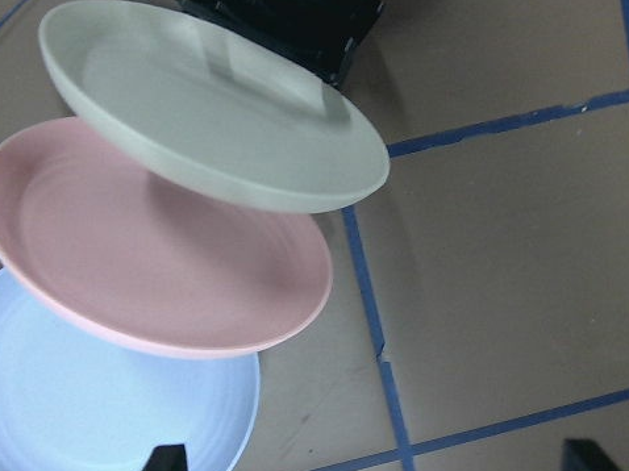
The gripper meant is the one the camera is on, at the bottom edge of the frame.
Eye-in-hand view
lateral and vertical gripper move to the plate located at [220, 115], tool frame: 75 millimetres left, then 108 millimetres up
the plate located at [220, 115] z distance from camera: 365 millimetres
